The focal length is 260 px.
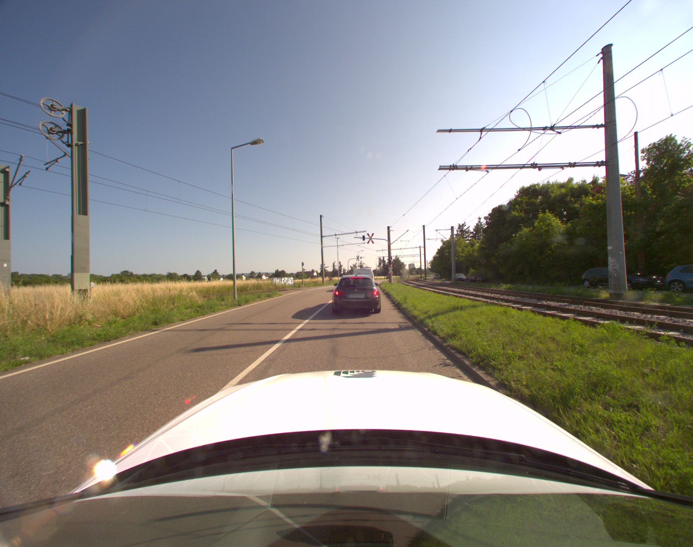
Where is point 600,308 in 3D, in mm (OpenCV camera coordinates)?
(8164, 1185, 8512)

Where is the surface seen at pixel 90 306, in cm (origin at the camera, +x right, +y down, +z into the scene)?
(-761, 100, 755)

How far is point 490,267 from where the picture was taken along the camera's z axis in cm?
3512

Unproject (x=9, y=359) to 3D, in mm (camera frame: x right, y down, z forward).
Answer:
(-6075, 1535, 4613)

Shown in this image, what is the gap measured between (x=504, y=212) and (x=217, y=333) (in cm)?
3813

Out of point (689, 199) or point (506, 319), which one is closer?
point (506, 319)

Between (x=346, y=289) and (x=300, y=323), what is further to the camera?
(x=346, y=289)

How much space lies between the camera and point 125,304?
879 centimetres

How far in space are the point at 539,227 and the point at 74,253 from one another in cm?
3322

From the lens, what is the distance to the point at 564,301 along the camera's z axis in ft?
35.4

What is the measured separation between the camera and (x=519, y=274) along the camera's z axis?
29.6 metres

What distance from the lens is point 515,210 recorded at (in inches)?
1282

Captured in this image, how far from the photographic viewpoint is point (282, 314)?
964 cm

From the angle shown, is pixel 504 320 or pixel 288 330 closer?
pixel 504 320

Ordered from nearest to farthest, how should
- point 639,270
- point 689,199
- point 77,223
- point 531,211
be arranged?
point 77,223 < point 639,270 < point 689,199 < point 531,211

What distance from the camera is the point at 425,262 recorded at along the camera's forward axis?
5905cm

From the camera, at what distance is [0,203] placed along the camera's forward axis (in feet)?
42.4

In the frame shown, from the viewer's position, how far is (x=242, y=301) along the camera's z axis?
1275 cm

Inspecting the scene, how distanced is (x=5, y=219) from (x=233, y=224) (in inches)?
443

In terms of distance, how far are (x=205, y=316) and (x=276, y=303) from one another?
158 inches

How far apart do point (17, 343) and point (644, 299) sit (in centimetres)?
1897

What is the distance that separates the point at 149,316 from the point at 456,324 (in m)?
9.02

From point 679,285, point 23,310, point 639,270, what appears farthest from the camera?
point 639,270
